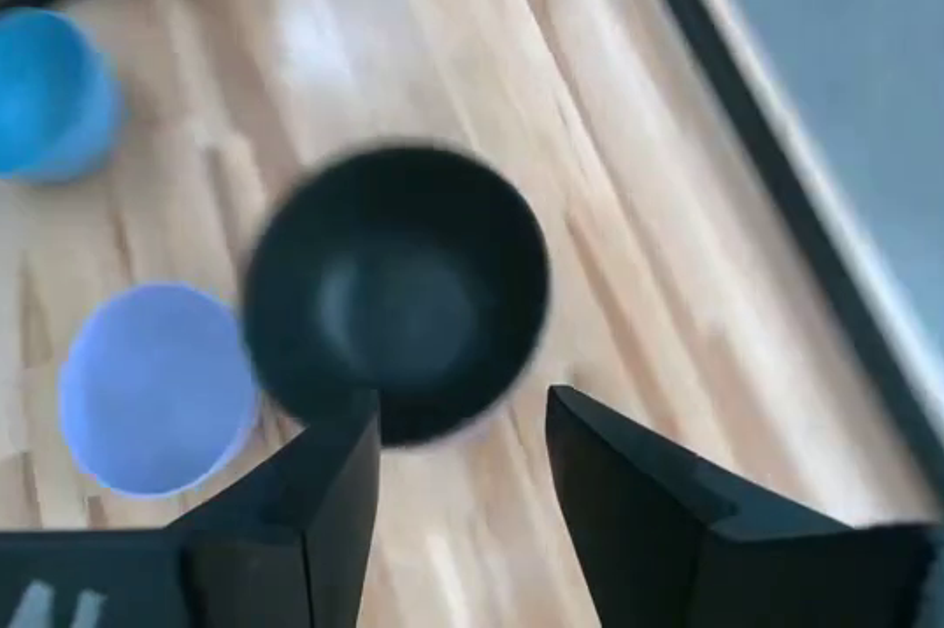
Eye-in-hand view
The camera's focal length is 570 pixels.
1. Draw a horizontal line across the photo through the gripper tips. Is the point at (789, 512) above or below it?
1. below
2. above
1.
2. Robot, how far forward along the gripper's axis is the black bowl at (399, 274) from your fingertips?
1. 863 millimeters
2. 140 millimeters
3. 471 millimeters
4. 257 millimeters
4.
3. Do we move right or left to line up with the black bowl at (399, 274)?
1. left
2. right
1.
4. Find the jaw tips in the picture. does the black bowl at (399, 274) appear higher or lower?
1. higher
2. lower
1.
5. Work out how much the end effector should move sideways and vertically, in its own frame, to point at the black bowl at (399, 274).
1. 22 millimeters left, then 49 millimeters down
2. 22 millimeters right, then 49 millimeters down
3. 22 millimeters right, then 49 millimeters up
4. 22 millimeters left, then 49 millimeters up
1.
